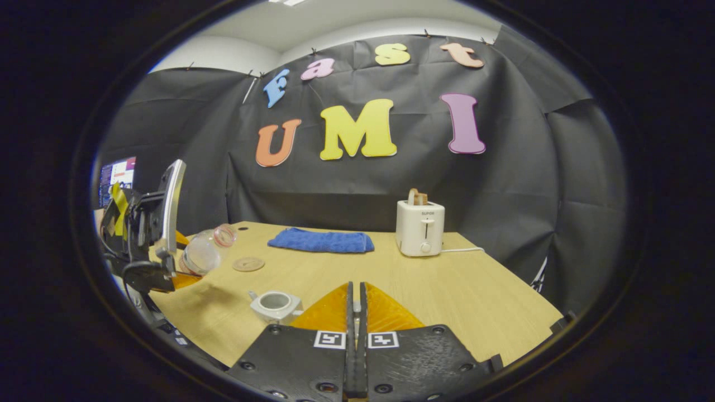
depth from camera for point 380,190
Roughly 693 millimetres.
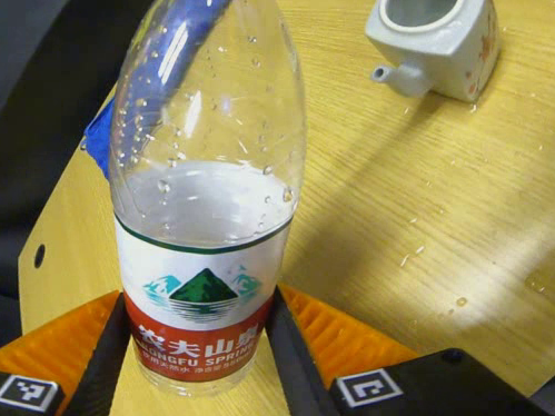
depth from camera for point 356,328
Roughly 120 millimetres.
